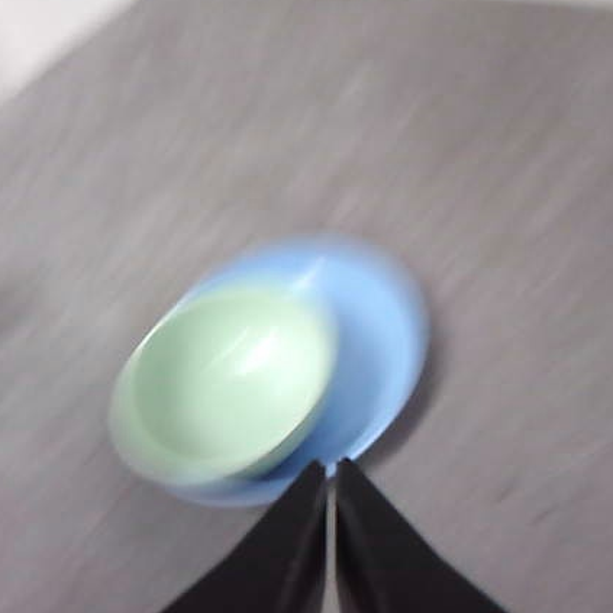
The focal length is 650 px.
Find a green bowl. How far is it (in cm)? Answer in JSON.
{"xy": [218, 394], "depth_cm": 45.6}
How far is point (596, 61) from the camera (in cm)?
62.4
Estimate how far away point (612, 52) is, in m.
0.627
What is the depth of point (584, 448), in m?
0.387
